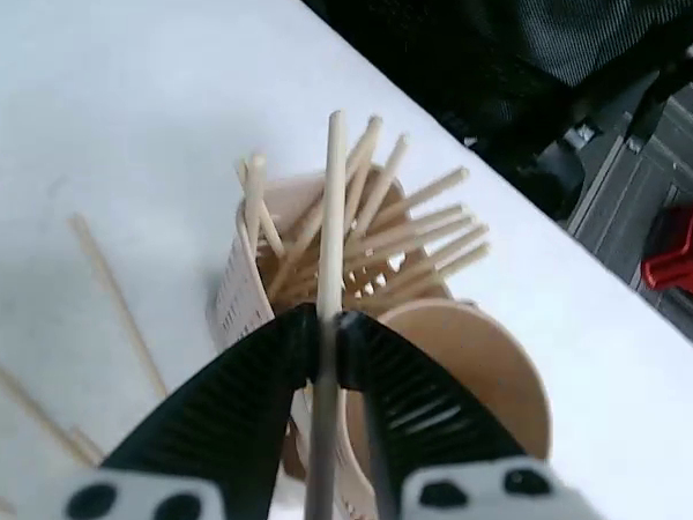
Quick one: depth of the paper cup at [470, 364], in inches? Round it.
Answer: It's 9 inches away.
What's the z-distance of the spot at pixel [247, 206] from the camera, in inches? Round it.
Answer: It's roughly 9 inches from the lens.
Range to the spot at pixel [66, 6], in inches? Round it.
Answer: 15 inches.
Determine whether the spot at pixel [208, 481] is positioned farther from the camera than the spot at pixel [430, 327]. Answer yes or no.
Answer: no
what is distance of the spot at pixel [682, 235] to the camera
Report lengths in inches. Round it.
Answer: Looks like 56 inches.
How far off is the spot at pixel [471, 459] from whoever took this picture, in inches? Round it.
Answer: That's 3 inches.
